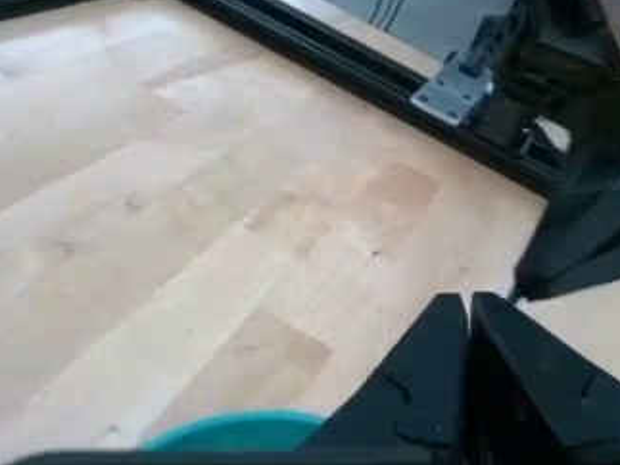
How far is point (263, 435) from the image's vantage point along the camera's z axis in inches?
6.35

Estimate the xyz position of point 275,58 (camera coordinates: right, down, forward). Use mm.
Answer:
(-31, -165, 593)

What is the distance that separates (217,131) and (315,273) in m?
0.150

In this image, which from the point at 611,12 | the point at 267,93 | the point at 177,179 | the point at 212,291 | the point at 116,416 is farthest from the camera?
the point at 267,93

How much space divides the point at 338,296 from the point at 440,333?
29.4cm

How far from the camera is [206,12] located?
24.26 inches

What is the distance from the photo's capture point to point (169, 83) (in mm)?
505

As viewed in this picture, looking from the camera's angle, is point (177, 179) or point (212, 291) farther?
point (177, 179)

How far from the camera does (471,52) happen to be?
0.674 m

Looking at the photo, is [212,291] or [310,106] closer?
[212,291]

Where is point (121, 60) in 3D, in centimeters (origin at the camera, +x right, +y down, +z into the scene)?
(-14.6, -13.6, 50.8)

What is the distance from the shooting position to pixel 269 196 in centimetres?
43.3

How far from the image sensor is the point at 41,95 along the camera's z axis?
0.446 meters

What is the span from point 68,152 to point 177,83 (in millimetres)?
127

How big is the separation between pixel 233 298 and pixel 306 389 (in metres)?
0.067

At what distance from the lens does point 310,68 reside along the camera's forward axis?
23.33 inches

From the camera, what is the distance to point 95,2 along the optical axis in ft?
1.859

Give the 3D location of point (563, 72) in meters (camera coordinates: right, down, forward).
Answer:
(0.212, -0.134, 0.491)

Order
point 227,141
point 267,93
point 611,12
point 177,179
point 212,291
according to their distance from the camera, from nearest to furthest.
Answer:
point 611,12
point 212,291
point 177,179
point 227,141
point 267,93

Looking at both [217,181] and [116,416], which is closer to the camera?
[116,416]

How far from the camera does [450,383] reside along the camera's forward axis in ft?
0.231

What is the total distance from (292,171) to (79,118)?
5.75 inches

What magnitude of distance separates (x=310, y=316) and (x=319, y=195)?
11.7 cm
